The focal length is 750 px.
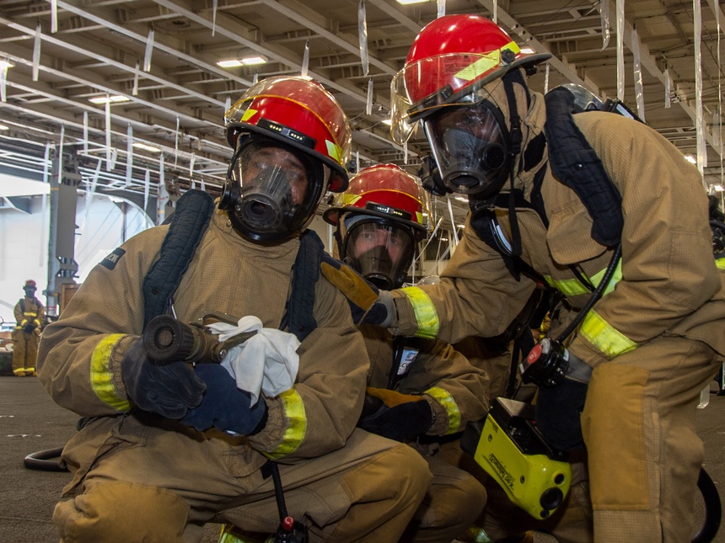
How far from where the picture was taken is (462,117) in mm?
2110

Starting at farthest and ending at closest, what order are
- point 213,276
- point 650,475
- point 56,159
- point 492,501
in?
1. point 56,159
2. point 492,501
3. point 213,276
4. point 650,475

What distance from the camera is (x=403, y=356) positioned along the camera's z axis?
110 inches

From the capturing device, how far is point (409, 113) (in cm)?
218

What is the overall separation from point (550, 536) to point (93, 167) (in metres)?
15.6

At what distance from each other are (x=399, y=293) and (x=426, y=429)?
48 cm

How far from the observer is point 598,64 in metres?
10.2

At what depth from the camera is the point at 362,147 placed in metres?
15.3

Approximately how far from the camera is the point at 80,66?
443 inches

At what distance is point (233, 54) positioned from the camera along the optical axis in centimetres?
1019

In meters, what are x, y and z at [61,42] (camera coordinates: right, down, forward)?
(-3.83, -2.91, 9.53)

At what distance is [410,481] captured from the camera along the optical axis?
1.95m

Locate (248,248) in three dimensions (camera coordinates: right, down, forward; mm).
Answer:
(-320, -64, 2096)

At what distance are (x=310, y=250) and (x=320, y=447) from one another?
0.60 meters

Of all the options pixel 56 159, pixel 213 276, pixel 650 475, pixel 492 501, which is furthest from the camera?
pixel 56 159

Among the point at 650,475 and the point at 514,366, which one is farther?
the point at 514,366

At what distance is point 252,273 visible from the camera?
2070 millimetres

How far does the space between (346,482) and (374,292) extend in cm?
61

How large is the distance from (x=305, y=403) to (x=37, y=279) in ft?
63.7

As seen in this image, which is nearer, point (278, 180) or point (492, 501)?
point (278, 180)

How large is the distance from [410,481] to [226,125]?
1.19m

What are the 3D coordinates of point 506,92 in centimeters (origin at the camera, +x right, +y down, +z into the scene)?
(41, -51, 211)

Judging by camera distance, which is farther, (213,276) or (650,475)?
(213,276)
